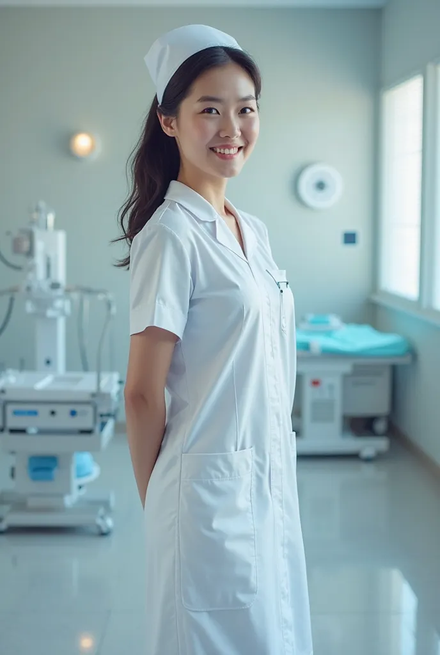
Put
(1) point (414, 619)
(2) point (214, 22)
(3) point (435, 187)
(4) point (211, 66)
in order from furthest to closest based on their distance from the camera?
(2) point (214, 22), (3) point (435, 187), (1) point (414, 619), (4) point (211, 66)

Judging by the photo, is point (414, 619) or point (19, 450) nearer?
point (414, 619)

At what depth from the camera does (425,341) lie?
407 centimetres

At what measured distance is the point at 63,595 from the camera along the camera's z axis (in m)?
2.67

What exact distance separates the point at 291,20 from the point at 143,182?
3.64 metres

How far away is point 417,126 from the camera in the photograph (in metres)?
4.21

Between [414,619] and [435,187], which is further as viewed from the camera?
[435,187]

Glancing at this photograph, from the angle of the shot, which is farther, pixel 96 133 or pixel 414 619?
pixel 96 133

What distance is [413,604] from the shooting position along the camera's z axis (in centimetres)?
259

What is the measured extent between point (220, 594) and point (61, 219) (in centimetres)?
380

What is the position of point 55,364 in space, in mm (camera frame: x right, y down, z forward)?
(-706, 161, 3348)

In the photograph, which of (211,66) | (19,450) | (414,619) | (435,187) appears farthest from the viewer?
(435,187)

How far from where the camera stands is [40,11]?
15.2ft

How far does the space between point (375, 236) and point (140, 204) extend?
3629 mm

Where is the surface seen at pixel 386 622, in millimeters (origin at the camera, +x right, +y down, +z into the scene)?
(533, 943, 2490)

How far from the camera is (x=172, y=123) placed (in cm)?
133

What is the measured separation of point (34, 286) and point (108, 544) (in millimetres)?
1072

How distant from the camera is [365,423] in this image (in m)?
4.82

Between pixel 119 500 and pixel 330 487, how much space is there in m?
1.03

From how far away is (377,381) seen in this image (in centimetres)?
437

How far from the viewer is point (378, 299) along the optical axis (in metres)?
4.72

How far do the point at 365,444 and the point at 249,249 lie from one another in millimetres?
3051

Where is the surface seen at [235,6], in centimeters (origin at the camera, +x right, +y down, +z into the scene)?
(9, -191, 462)
